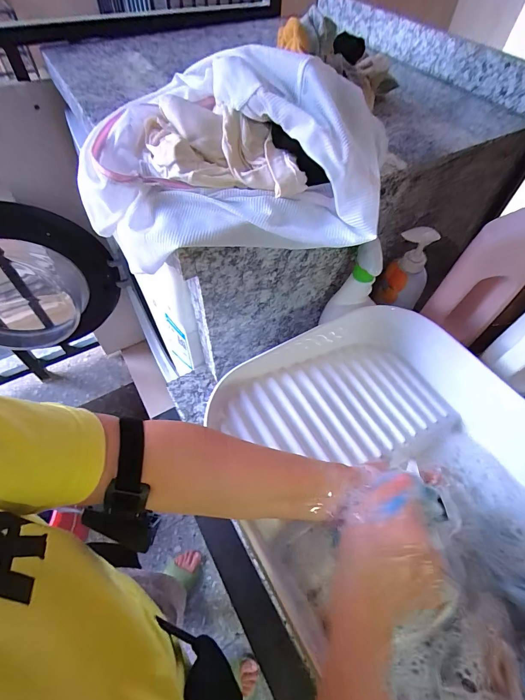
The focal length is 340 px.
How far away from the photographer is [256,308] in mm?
502

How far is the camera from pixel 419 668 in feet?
1.154

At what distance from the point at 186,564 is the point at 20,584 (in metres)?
1.173

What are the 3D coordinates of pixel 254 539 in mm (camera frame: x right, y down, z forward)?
(-8, 191, 341)

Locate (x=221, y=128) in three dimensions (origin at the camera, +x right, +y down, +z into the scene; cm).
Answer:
(-4.5, -24.2, 37.0)

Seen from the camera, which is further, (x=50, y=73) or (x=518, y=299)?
(x=50, y=73)

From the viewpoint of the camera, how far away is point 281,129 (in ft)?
1.174

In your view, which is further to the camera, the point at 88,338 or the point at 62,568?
the point at 88,338

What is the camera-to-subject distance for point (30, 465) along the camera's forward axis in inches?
8.78

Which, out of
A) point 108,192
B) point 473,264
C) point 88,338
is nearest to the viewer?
point 108,192

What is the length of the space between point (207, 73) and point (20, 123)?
673 mm

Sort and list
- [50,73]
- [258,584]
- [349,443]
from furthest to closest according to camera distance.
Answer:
[50,73], [258,584], [349,443]

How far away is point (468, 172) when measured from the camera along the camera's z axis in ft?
1.786

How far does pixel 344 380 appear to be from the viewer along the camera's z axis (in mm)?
490

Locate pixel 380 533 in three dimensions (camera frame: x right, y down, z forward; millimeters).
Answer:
(99, 154, 286)

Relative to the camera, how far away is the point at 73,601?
254 mm

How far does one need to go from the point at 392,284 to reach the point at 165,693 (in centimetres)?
58.9

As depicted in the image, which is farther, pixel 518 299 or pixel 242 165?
pixel 518 299

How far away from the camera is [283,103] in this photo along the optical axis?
344 millimetres

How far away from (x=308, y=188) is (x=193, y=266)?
16.1 centimetres

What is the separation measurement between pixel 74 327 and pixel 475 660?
1.134 m

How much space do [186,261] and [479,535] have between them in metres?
0.484

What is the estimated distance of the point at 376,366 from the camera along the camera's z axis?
52.1 centimetres
